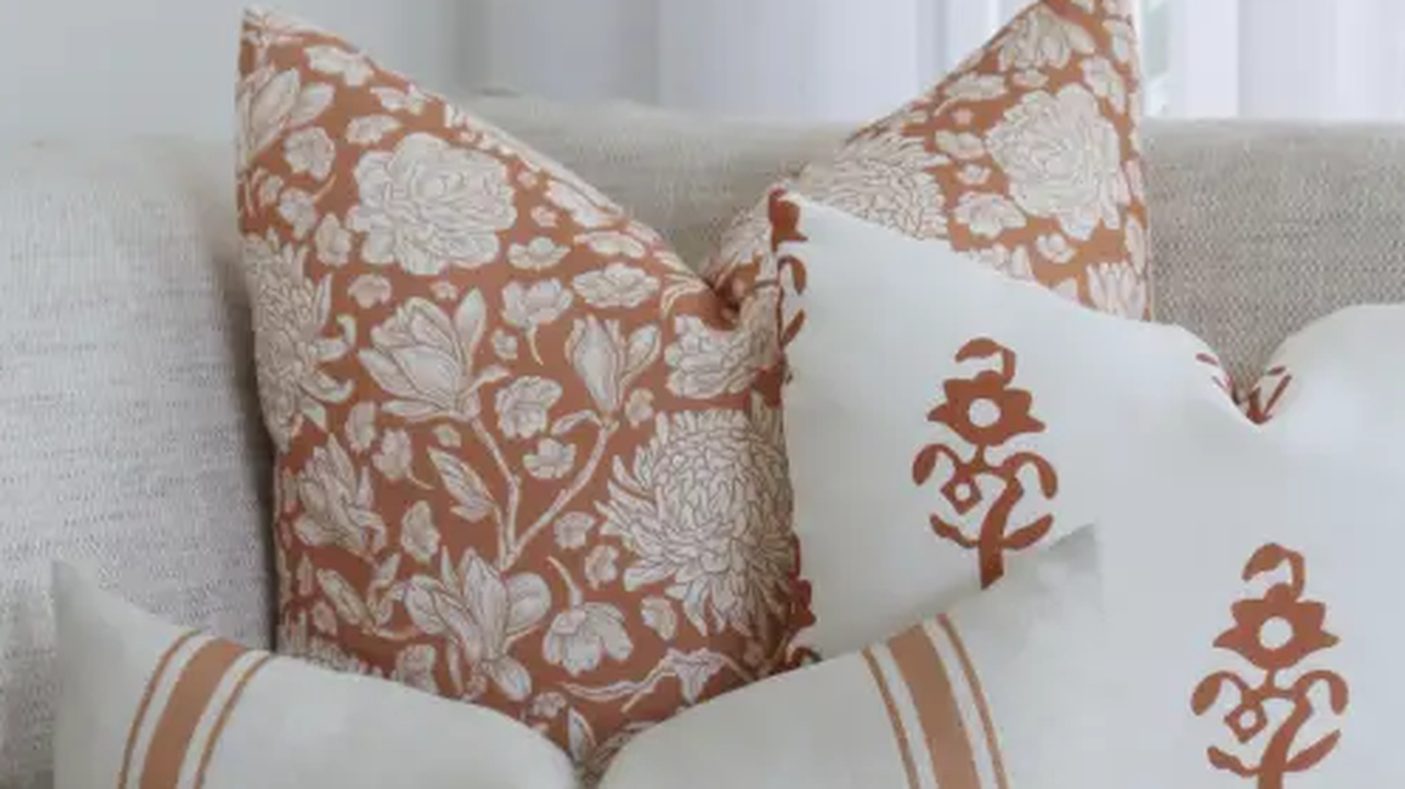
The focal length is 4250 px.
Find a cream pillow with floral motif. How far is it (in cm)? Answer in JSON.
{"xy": [1321, 643], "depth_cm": 216.7}
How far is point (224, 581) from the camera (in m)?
2.390
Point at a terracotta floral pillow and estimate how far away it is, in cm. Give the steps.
Pixel: (595, 360)
Endpoints: (281, 504), (1129, 131)
Span in pixels = √((1129 - 281)² + (504 - 131)²) = 926 px
Physical span ≈ 49.7 cm
Distance from the camera = focal length · physical span / span in pixels = 4250 · 49.7 / 926 = 228.1 cm
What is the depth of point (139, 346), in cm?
236.2
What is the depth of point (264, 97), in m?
2.359
